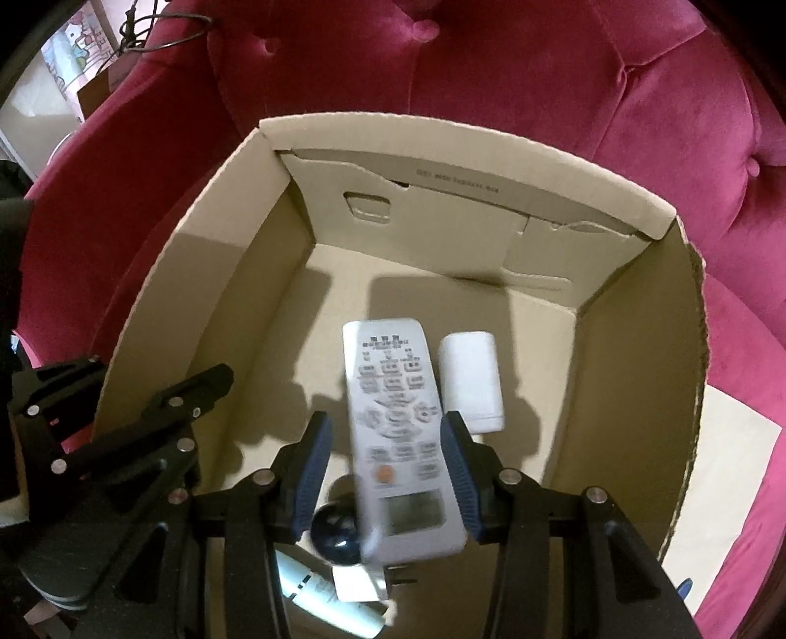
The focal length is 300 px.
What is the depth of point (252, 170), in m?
0.132
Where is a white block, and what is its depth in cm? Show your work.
Pixel: (471, 379)
Edge pixels: (464, 332), (476, 435)
Size in pixels = √((476 − 464)² + (435 − 332)²) = 104 px
Physical size ≈ 5.0 cm
Distance from the camera = focal length × physical size ÷ size in pixels = 300 × 5.0 ÷ 104 = 14.4 cm
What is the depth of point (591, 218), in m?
0.111
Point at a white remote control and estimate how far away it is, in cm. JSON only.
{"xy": [400, 433], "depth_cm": 14.3}
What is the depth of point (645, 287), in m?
0.105
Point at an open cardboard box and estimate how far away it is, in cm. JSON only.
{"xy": [466, 148], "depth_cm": 10.7}
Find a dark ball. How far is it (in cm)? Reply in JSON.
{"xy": [336, 536], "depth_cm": 12.9}
